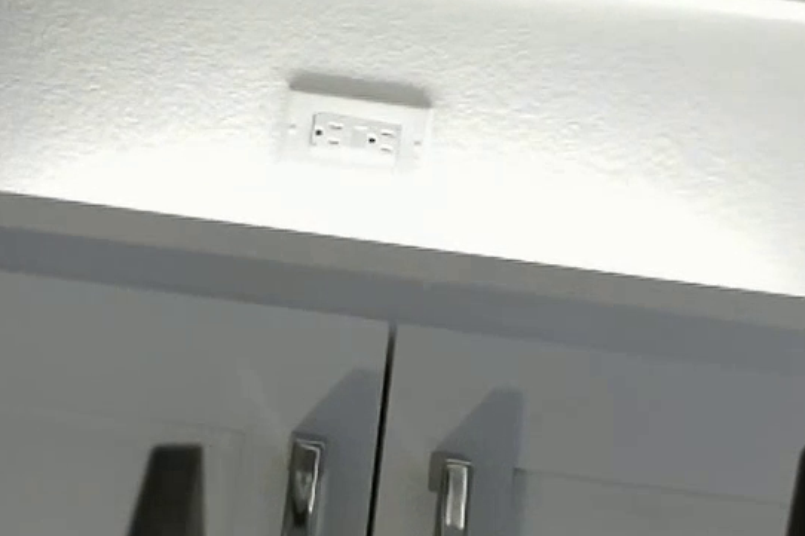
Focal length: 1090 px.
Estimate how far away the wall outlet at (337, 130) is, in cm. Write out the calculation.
Physical size ≈ 11.2 cm
Edge pixels: (286, 124), (429, 143)
Size in the image = √((429 − 286)² + (143 − 124)²) = 144 px
Distance from the camera = focal length × physical size ÷ size in the image = 1090 × 11.2 ÷ 144 = 84.8 cm
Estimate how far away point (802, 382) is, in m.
0.481
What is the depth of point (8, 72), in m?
0.845
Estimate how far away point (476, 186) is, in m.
0.846
